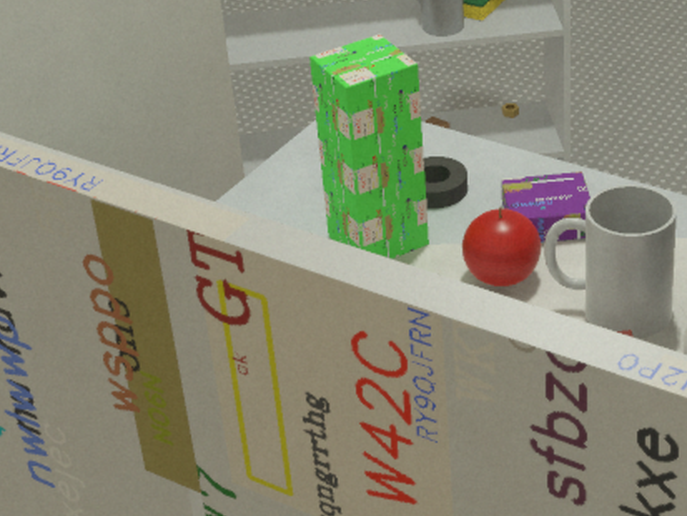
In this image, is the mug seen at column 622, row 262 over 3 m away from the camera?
No.

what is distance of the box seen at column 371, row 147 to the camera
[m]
Roughly 1.45 m.

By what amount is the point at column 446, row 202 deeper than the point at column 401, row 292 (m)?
Roughly 1.00 m.

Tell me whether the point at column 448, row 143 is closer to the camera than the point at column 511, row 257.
No.

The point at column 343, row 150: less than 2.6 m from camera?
Yes.

